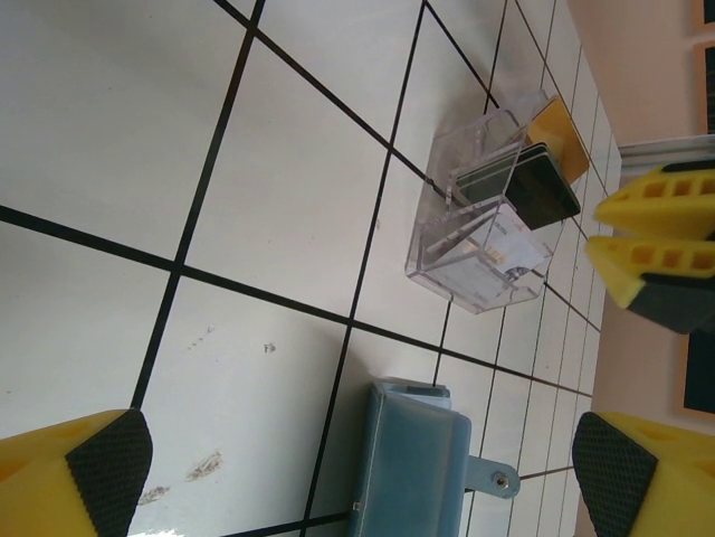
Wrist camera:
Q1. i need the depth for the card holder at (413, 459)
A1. 223 mm

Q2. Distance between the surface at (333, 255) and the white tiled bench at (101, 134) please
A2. 112 mm

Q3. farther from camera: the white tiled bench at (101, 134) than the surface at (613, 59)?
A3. Nope

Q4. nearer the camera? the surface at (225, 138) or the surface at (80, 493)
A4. The surface at (80, 493)

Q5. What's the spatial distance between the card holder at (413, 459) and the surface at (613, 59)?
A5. 595 mm

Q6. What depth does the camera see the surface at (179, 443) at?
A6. 161 mm

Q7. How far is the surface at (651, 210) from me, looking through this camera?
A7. 227 mm

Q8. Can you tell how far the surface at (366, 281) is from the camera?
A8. 239 mm

